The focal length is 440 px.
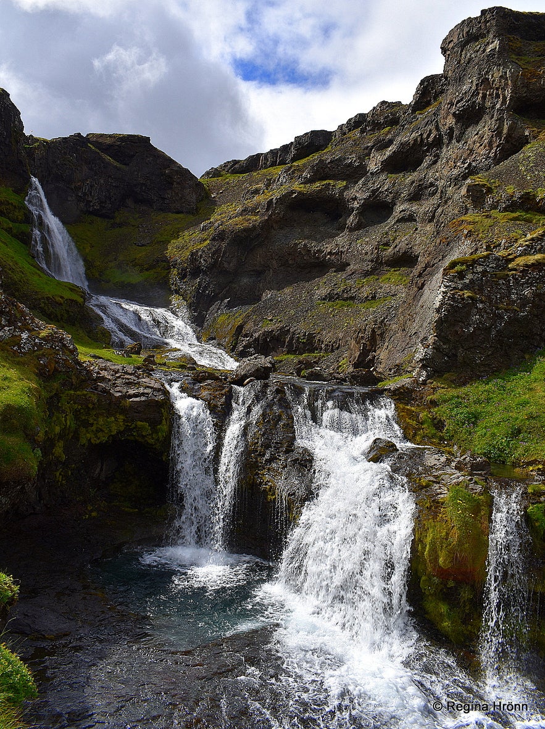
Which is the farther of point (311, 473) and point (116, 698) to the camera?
point (311, 473)

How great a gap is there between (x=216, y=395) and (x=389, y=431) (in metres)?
8.83

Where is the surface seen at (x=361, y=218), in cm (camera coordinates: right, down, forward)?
(1015, -1662, 4997)

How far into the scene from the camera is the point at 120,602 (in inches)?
546

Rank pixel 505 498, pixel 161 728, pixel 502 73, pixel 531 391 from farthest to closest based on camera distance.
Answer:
pixel 502 73
pixel 531 391
pixel 505 498
pixel 161 728

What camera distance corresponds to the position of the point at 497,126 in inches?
1433

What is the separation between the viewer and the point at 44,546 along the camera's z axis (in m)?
16.2

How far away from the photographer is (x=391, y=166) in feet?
167

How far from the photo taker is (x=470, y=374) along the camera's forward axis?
24.3m

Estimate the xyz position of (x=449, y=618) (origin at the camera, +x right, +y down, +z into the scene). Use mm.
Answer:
(4941, 7127, 12336)

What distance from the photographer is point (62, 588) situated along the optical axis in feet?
46.5

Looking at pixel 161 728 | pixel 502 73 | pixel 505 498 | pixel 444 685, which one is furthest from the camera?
pixel 502 73

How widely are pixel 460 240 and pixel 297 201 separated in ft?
92.4

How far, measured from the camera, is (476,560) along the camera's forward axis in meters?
12.6

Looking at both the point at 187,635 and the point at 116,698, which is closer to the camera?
the point at 116,698

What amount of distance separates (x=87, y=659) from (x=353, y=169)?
56377 mm

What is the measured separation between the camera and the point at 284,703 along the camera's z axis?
32.9 ft

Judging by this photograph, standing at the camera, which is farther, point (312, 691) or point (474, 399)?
point (474, 399)

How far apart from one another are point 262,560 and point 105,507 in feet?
23.9

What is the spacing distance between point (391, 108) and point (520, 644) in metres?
65.7

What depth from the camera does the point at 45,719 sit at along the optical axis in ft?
29.2

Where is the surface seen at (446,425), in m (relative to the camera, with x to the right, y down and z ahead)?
(8.69, 3.07, 22.00)

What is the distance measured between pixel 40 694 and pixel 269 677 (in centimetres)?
517
